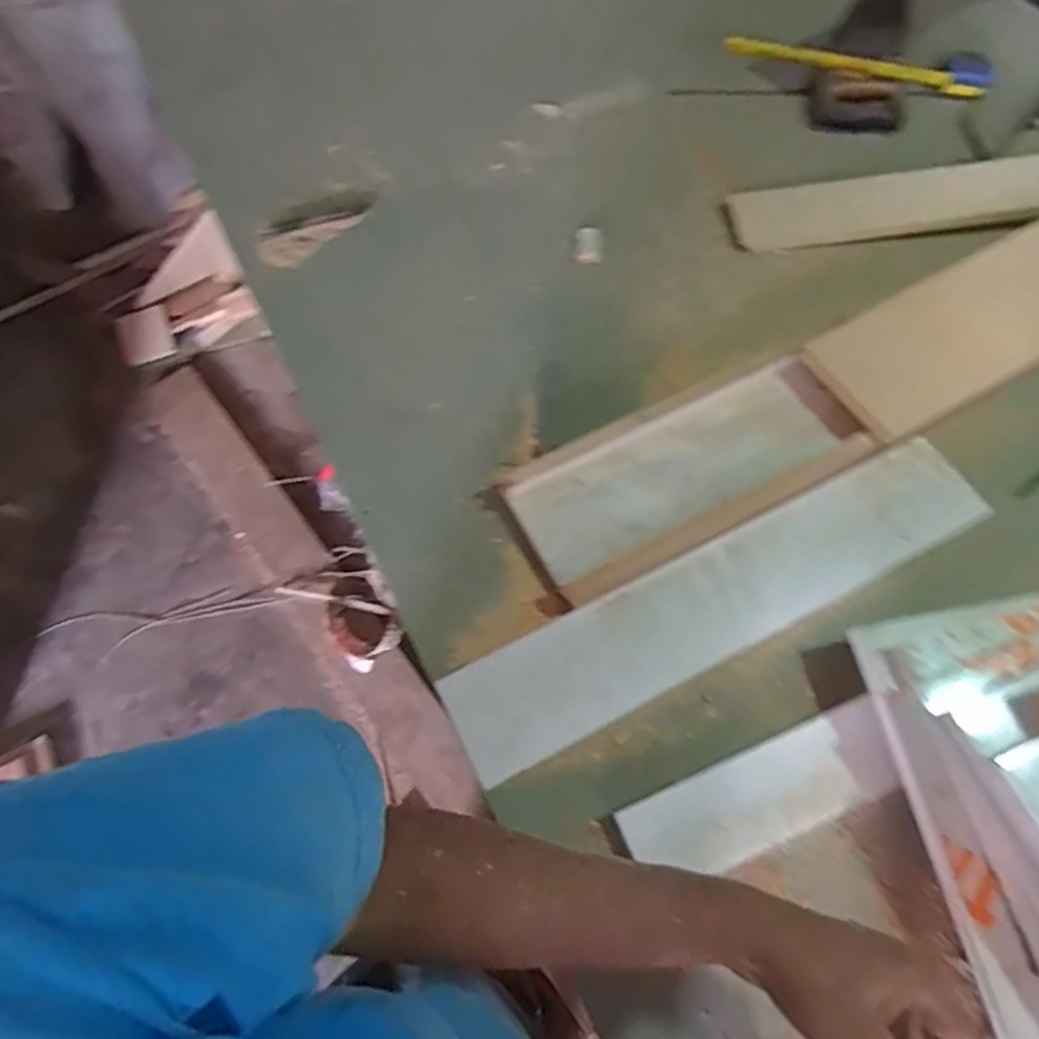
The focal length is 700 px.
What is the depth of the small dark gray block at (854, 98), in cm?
97.6
